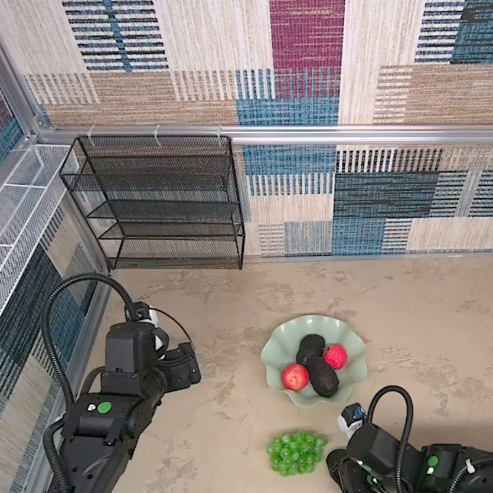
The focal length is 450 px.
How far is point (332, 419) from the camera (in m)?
0.94
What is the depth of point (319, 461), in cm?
86.4
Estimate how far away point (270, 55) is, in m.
0.85
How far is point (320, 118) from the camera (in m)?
0.96
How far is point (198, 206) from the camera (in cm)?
114.4
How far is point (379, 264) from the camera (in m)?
1.24
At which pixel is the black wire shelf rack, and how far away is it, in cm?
(172, 201), 112.3 cm
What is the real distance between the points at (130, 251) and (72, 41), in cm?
53.0
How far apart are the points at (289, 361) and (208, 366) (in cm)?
18.7
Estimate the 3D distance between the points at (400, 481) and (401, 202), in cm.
72.8
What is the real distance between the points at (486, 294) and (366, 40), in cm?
66.5
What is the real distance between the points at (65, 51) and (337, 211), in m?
0.67
